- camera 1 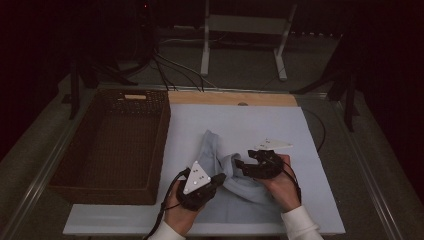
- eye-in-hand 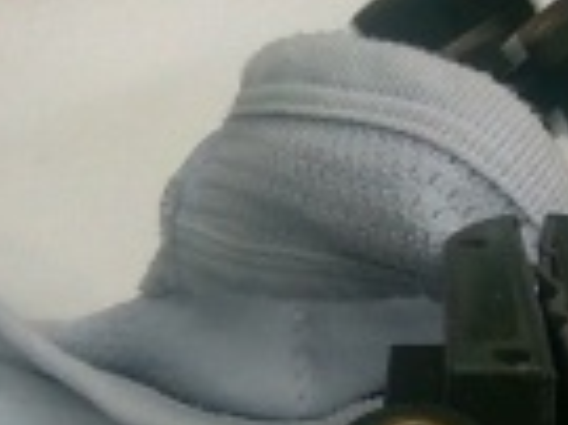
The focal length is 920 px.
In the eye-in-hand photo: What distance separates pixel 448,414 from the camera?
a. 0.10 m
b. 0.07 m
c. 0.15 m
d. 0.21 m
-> b.
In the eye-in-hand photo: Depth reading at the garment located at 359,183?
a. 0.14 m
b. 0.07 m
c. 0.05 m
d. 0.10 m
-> a.
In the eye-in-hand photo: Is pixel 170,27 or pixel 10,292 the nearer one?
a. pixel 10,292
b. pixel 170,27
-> a.
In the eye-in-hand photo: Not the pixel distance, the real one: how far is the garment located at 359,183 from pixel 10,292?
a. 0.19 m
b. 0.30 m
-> a.
